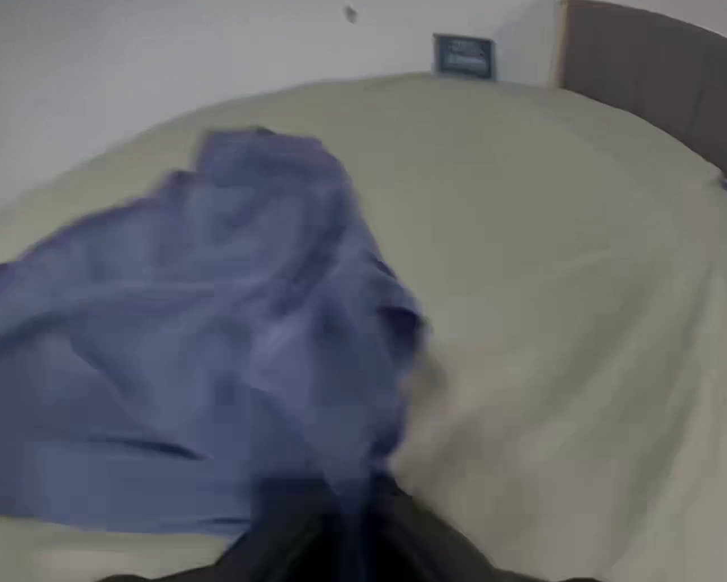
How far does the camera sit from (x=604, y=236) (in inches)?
7.91

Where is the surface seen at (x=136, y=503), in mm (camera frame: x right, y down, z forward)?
(-105, 93, 99)

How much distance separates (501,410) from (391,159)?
25.3 centimetres

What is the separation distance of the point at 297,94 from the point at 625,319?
761mm

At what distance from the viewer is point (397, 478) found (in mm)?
110

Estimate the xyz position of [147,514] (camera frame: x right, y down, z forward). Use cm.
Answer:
(-9.7, 9.6, 9.6)

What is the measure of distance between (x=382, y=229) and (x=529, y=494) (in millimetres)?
177

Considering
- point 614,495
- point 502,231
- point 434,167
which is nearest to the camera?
point 614,495

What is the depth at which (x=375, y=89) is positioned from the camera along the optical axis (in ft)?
1.981

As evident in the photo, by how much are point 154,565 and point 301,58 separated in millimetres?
963

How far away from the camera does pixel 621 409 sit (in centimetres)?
11.5

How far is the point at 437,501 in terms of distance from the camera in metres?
0.102

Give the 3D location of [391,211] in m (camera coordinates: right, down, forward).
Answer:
(0.020, -0.059, 0.232)

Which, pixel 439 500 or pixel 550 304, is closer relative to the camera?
pixel 439 500

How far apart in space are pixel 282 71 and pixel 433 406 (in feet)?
2.950

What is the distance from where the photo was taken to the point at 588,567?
72 mm

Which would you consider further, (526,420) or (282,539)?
(526,420)

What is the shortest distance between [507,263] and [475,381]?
87mm

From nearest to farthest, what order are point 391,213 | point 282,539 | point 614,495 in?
point 282,539
point 614,495
point 391,213

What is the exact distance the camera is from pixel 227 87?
713 millimetres

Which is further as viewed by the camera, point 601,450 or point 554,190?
point 554,190

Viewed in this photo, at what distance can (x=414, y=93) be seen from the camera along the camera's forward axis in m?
0.555

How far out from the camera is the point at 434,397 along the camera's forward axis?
5.21 inches
